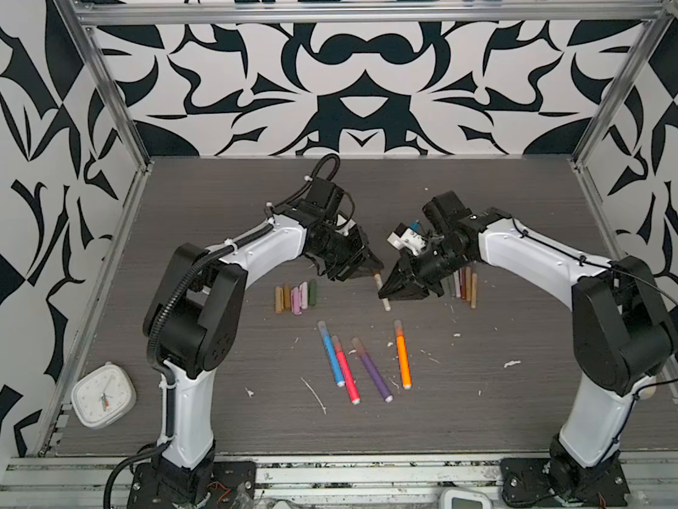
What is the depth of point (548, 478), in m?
0.738
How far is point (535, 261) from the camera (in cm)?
58.8
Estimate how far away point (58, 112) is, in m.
0.923
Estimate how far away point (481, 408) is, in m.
0.834
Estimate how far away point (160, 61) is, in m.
1.056
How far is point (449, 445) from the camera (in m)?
0.796
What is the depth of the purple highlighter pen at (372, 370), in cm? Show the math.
Actual size ≈ 13.6 cm
Edge pixels: (352, 337), (391, 403)
Size in the image = √((391 - 352)² + (403 - 337)²) = 77 px
Focal length ≈ 460 px
Depth = focal length · actual size / size in the image = 460 · 13.6 / 77 = 81.2 cm
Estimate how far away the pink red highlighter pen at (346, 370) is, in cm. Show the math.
Actual size ≈ 12.4 cm
Edge pixels: (335, 337), (357, 403)
Size in the image = √((357 - 335)² + (403 - 337)²) = 70 px
Depth = focal length · actual size / size in the image = 460 · 12.4 / 70 = 81.5 cm
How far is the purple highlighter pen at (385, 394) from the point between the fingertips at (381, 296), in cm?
17.6
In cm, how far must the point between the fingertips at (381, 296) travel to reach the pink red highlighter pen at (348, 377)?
16.3
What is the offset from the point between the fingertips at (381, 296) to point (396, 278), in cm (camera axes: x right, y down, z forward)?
2.6, -3.5, -1.1
